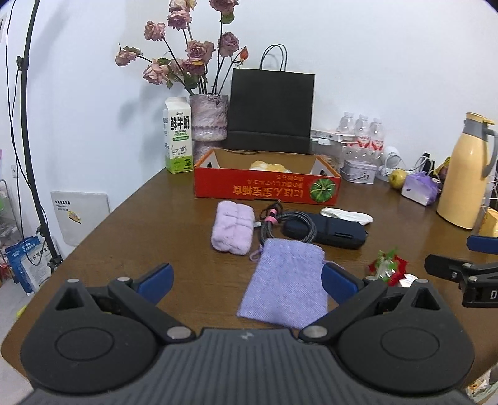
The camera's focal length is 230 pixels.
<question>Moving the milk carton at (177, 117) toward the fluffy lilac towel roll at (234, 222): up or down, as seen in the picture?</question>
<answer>down</answer>
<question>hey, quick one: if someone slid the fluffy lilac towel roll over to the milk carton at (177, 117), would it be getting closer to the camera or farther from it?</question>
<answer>farther</answer>
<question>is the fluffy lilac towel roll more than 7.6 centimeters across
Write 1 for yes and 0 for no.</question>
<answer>0</answer>
